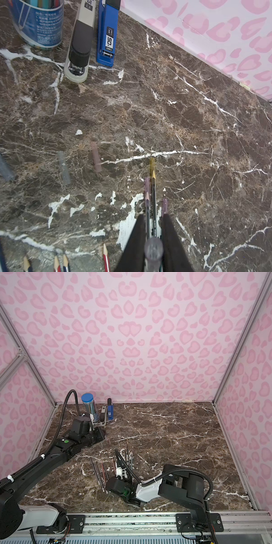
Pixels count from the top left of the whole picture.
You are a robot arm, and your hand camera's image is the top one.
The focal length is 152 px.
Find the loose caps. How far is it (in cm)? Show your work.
Location: (63, 167)
Edge pixels: (59, 151), (68, 184)
Size in the image = sqrt((68 - 59)^2 + (184 - 151)^2) = 34 px
Physical size: about 4.9 cm
Depth = focal length * physical size / size in the image = 152 * 4.9 / 34 = 21.9 cm
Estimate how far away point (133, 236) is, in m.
0.07
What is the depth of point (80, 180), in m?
0.24
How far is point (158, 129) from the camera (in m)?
0.34
